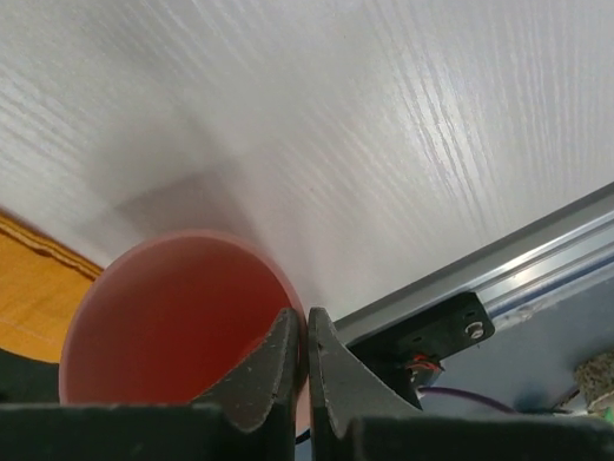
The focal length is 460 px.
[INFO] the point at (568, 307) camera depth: 0.37 meters.
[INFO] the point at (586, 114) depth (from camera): 0.21 meters.
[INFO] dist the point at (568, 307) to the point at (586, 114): 0.21 meters.
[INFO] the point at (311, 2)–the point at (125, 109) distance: 0.07 meters.
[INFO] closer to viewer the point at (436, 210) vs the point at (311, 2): The point at (311, 2).
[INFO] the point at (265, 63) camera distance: 0.15 meters.
